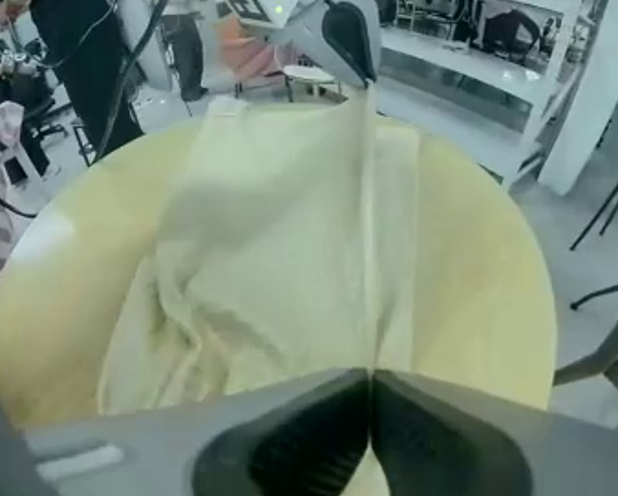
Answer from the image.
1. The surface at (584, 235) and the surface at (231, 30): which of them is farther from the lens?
Looks like the surface at (231, 30).
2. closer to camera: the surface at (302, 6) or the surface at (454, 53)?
That's the surface at (302, 6).
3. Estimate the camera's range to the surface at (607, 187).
Estimated at 1.23 metres.
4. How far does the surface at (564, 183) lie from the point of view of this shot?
Depth: 1.25 metres.
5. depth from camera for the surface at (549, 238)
It's roughly 1.10 metres from the lens.
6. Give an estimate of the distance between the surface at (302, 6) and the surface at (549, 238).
Estimated: 1.56 metres.
